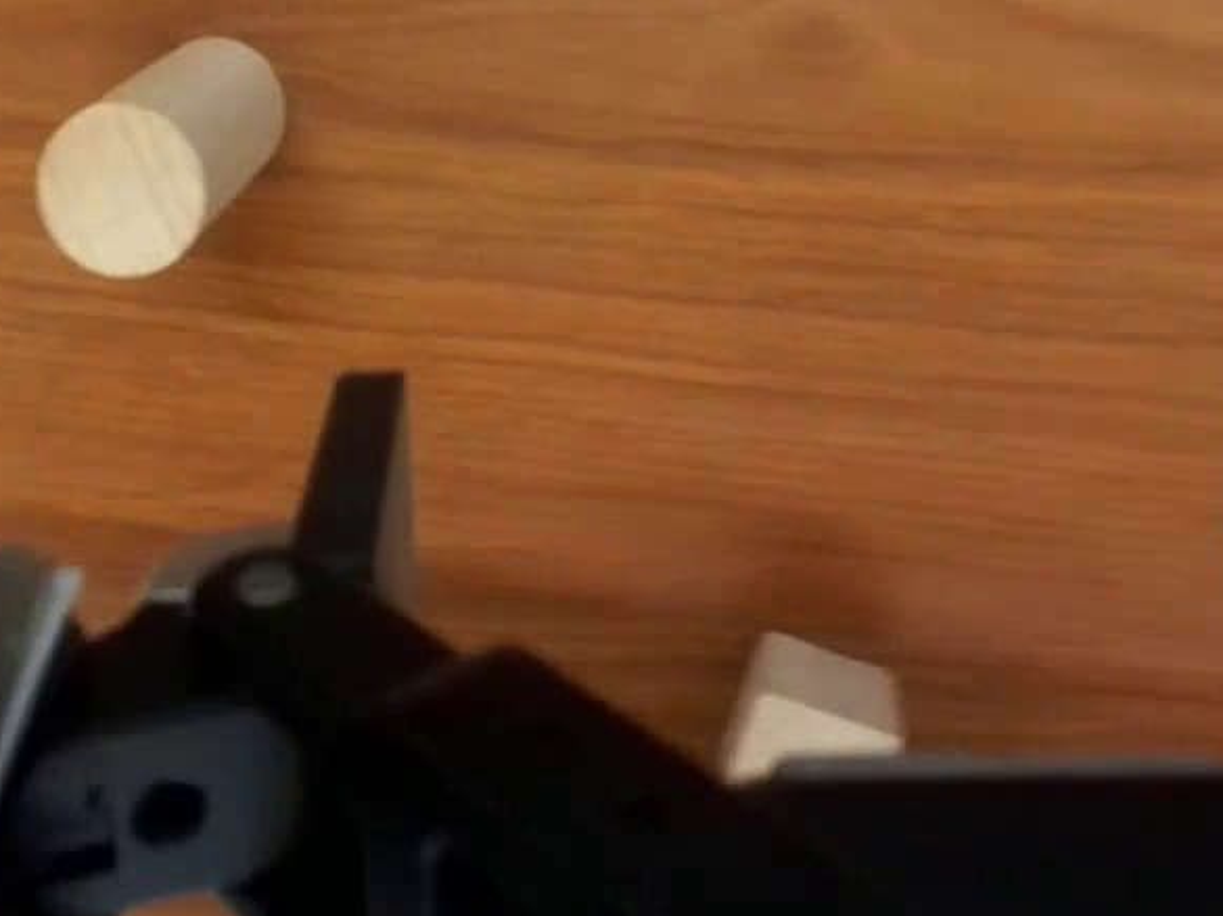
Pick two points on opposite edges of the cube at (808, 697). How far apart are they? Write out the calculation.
Physical size ≈ 3.5 cm
Edge pixels: (733, 711), (895, 682)
Apparent size = √((895 − 733)² + (711 − 682)²) = 165 px
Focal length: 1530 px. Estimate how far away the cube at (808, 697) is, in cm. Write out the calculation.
Depth = focal length × physical size / apparent size = 1530 × 3.5 / 165 = 32.5 cm
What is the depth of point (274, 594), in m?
0.112
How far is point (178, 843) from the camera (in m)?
0.114
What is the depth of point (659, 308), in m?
0.326
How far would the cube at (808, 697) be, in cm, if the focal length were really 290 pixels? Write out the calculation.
Depth = focal length × physical size / apparent size = 290 × 3.5 / 165 = 6.2 cm
